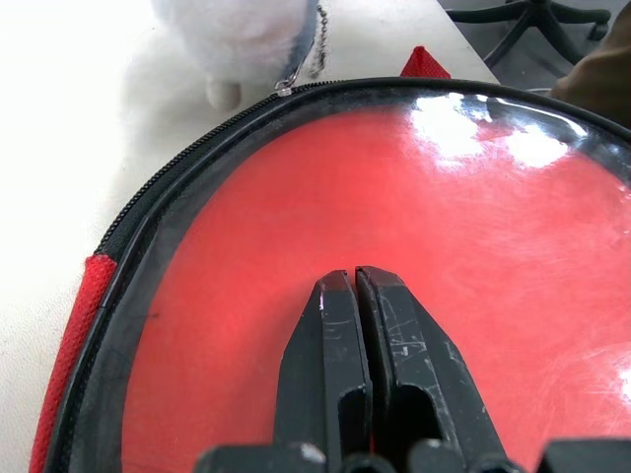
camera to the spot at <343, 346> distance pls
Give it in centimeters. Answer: roughly 6.7 cm
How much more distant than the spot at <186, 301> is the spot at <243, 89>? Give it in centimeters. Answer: roughly 5.5 cm
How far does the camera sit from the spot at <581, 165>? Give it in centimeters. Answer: roughly 13.6 cm
